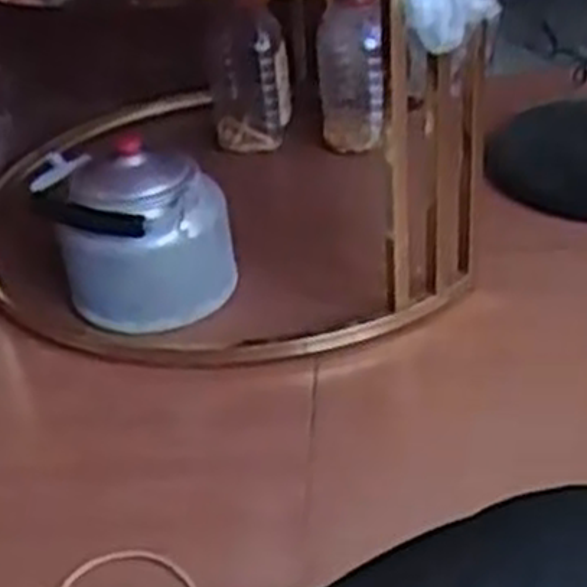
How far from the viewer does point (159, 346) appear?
1333mm

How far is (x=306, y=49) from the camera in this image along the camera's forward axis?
1.98 m

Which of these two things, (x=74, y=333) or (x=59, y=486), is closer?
(x=59, y=486)

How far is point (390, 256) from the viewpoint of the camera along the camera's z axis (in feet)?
4.78

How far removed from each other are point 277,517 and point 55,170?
560mm

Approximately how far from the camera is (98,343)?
4.432ft

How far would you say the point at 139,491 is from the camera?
1.17 m

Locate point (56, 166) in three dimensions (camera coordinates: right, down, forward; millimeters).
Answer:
(-298, -160, 1434)

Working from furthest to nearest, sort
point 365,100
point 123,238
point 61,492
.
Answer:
1. point 365,100
2. point 123,238
3. point 61,492

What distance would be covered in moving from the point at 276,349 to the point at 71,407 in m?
0.25

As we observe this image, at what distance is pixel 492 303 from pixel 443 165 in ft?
1.00

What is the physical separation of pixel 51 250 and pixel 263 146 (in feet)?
1.72

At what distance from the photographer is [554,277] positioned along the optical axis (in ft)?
4.59

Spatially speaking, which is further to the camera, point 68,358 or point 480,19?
point 68,358

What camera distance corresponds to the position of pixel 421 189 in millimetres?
1579

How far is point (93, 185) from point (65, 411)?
27.3 centimetres

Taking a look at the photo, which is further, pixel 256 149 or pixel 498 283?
pixel 256 149

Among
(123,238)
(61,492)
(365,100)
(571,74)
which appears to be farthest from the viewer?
(571,74)

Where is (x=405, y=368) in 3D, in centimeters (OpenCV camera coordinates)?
(12.8, 8.5, 126.8)

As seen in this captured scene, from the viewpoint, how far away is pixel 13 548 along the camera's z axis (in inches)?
42.22

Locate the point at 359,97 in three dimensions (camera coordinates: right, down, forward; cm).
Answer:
(10.7, -31.3, 180.5)

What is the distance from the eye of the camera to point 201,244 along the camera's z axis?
137.0cm

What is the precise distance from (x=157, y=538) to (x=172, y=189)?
0.44 m
